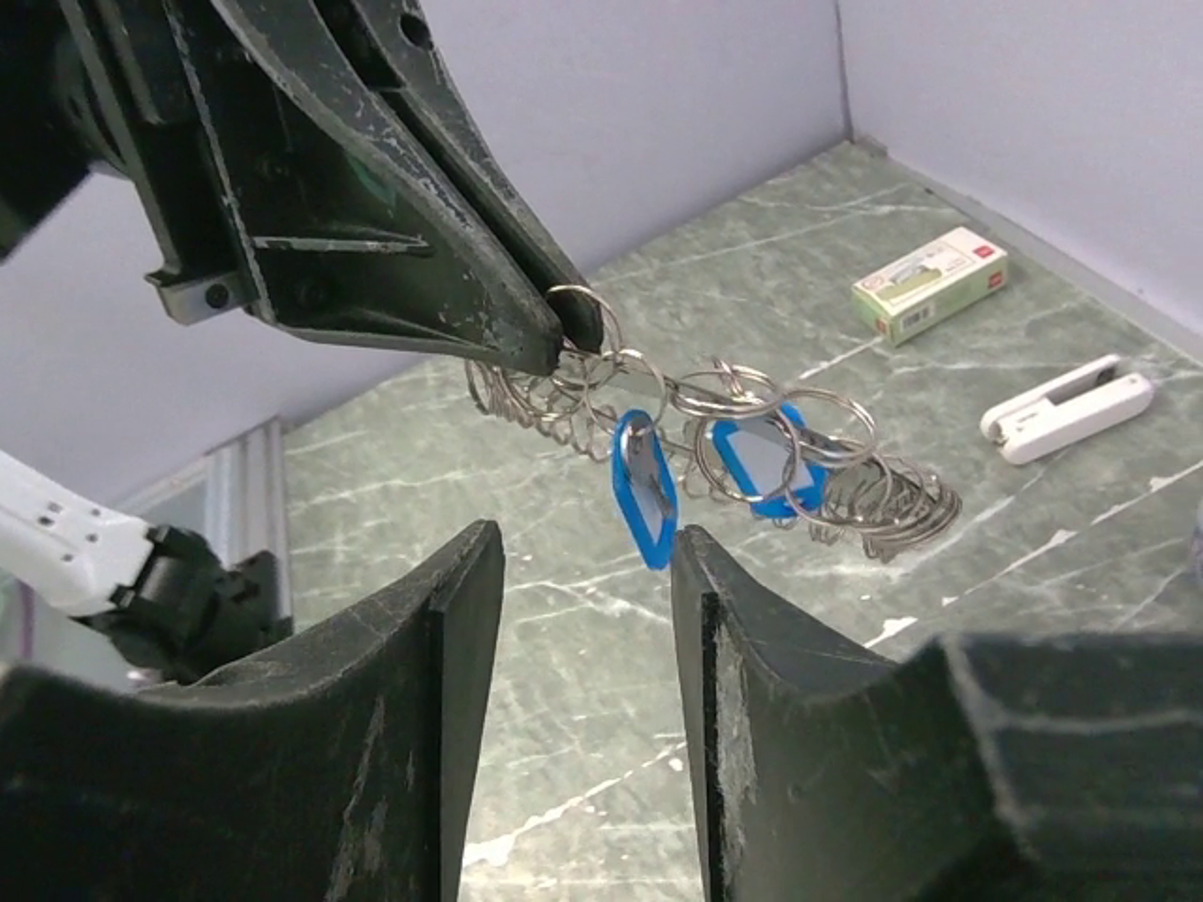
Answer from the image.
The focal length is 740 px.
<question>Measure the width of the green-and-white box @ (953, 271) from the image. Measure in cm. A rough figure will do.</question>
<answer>6 centimetres</answer>
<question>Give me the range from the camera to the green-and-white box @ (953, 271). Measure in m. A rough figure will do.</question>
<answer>0.59 metres</answer>
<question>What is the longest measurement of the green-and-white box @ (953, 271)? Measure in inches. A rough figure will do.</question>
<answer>5 inches</answer>
